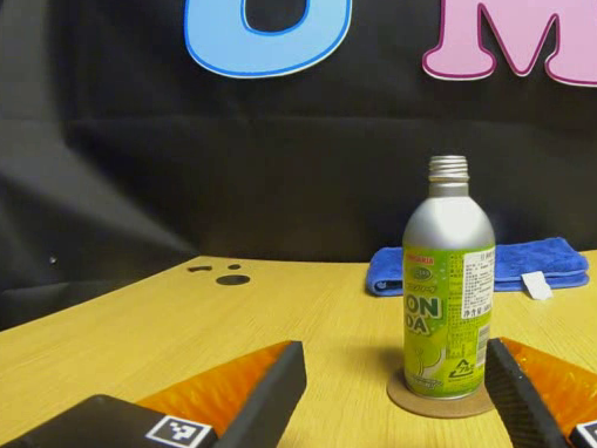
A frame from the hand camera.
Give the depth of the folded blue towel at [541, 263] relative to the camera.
0.430 m.

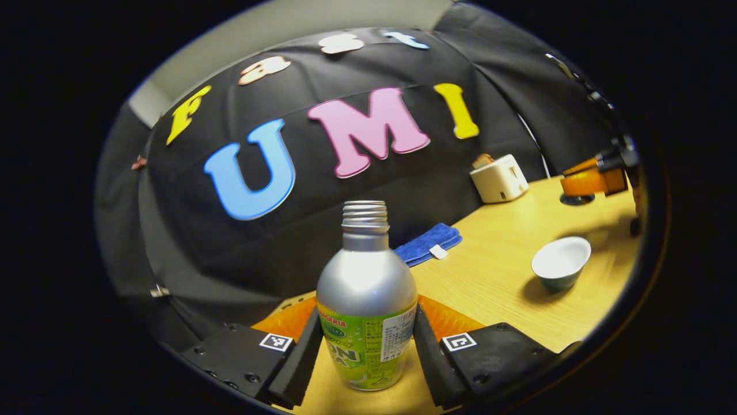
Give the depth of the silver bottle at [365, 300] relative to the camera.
0.081 m.

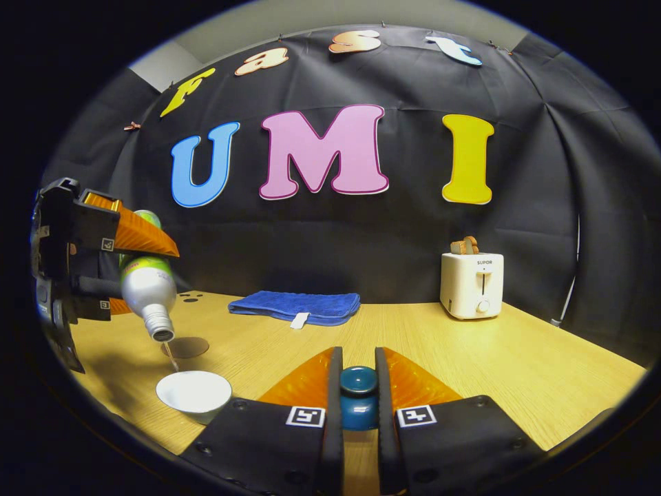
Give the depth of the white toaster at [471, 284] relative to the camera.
0.415 m.

